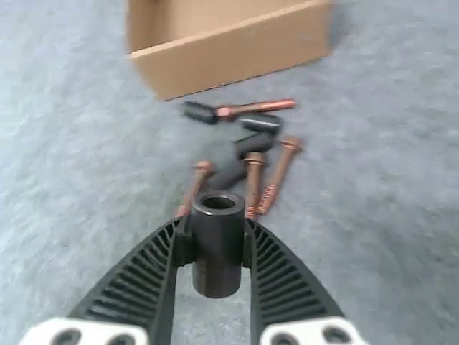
If the true camera distance of the long copper bolt @ (254, 159) were mistakenly recorded as the distance of the black cylindrical metal sleeve @ (217, 219), would the recorded value for the black cylindrical metal sleeve @ (217, 219) be too high or too low?
=> too high
If this image loads line by line from the bottom up, which of the long copper bolt @ (254, 159) or the black cylindrical metal sleeve @ (217, 219) appears on screen first?
=> the black cylindrical metal sleeve
If the long copper bolt @ (254, 159) and the black cylindrical metal sleeve @ (217, 219) swapped places, would the long copper bolt @ (254, 159) end up closer to the camera than it is now?
=> yes
Suppose the image is rotated 180 degrees. Which of the black cylindrical metal sleeve @ (217, 219) or the long copper bolt @ (254, 159) would end up nearer the top edge?
=> the black cylindrical metal sleeve
